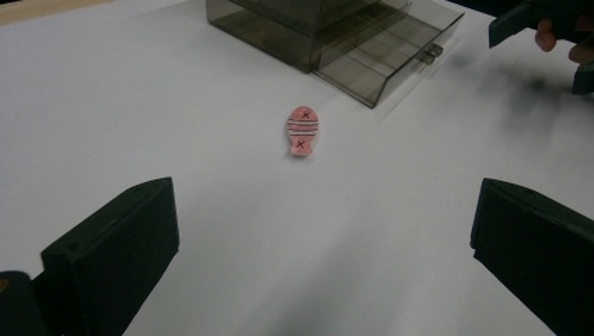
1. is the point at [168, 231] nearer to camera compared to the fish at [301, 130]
Yes.
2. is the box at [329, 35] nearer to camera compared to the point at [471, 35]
Yes.
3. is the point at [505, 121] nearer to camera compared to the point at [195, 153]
No.
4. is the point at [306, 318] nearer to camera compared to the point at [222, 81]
Yes.
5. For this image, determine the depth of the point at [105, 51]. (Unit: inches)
10.3
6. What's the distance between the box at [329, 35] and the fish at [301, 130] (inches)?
4.2
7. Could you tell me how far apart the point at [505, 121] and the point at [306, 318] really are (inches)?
10.1
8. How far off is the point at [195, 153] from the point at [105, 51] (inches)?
5.8
